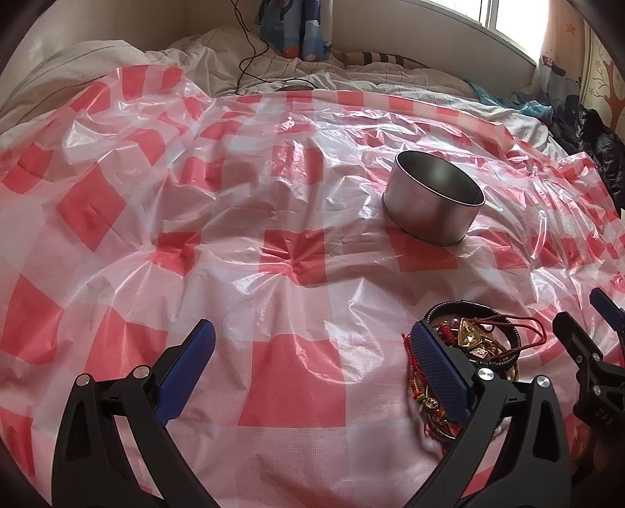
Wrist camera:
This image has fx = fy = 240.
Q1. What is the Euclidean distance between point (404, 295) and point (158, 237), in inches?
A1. around 8.8 in

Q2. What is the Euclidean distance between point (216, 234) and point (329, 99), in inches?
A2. around 16.6 in

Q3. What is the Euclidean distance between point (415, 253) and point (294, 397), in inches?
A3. around 5.7 in

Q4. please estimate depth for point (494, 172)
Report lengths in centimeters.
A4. around 32.4 cm

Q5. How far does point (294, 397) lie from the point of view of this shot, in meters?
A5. around 0.108 m

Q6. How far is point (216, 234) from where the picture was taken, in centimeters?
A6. around 19.8 cm

